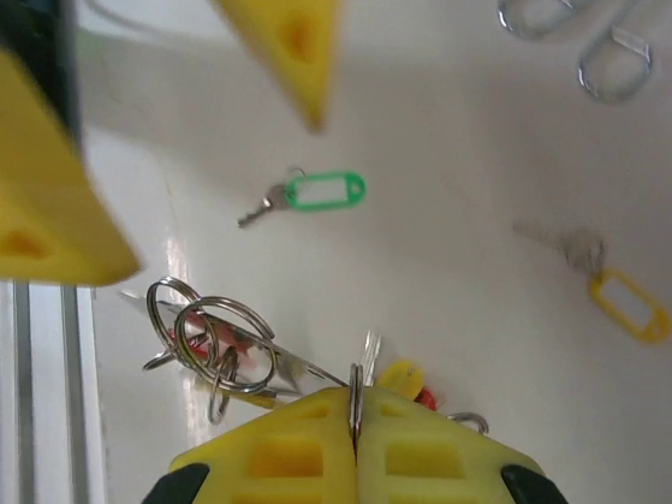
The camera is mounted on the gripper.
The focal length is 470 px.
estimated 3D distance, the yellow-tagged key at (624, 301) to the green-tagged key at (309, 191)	19.0 centimeters
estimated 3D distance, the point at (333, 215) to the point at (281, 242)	3.5 centimeters
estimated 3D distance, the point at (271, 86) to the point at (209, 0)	8.8 centimeters
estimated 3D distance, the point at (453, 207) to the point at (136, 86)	22.8 centimeters
